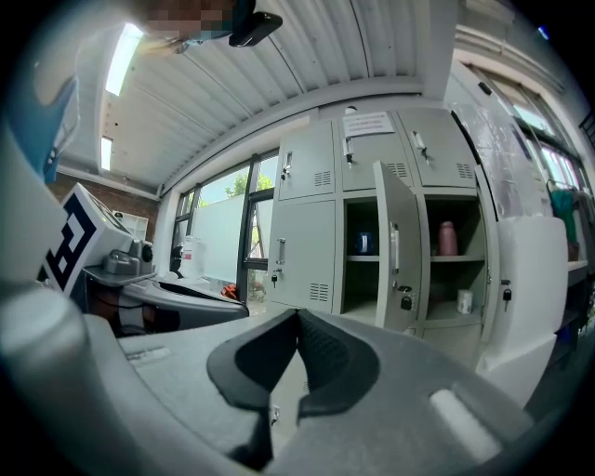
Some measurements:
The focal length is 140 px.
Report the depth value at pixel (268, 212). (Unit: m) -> 1.649 meters
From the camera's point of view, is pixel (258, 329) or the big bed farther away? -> I'd need a view that shows the big bed, and this one doesn't.
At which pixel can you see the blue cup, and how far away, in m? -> (364, 243), 0.493 meters
